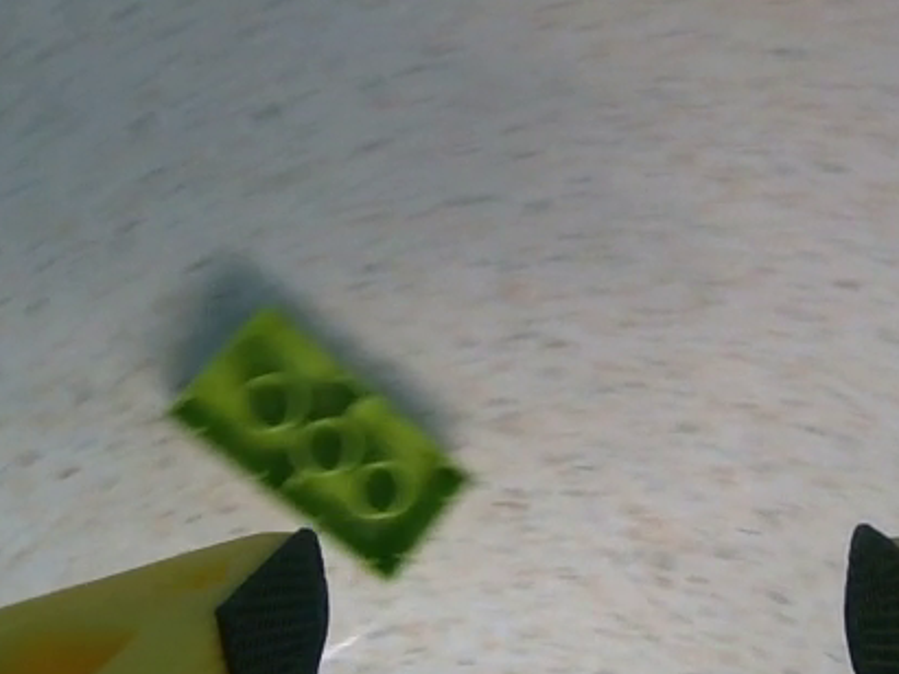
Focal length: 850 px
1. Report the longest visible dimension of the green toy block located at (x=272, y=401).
Probably 61 mm.
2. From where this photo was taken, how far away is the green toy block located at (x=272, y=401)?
Its depth is about 188 mm.
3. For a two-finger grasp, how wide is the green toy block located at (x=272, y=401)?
I'd estimate 30 mm.
